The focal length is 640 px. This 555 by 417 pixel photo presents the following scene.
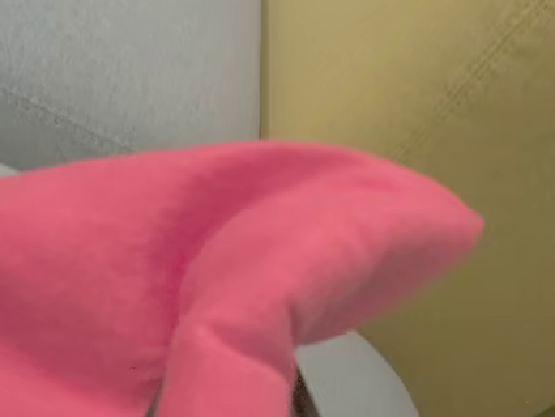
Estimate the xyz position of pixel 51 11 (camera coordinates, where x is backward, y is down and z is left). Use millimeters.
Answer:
(-475, -140, 162)

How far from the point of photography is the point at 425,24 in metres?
0.442

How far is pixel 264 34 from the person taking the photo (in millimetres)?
803

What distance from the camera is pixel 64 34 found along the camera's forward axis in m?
0.469

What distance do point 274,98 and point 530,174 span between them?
0.968 ft

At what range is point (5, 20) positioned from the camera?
17.54 inches

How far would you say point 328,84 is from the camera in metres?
0.536

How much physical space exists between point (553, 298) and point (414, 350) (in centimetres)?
10.3

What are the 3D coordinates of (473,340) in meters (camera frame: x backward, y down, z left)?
(-0.488, 0.100, -0.147)

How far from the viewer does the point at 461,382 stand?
51.7cm

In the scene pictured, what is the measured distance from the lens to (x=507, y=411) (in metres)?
0.550

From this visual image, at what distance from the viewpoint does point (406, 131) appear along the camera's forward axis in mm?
432

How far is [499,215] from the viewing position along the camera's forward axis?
426mm

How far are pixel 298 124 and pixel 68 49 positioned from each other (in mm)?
190

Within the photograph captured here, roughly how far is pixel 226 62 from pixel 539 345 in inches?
13.89

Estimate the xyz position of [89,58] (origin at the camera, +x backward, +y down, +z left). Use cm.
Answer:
(-46.9, -10.6, 13.4)
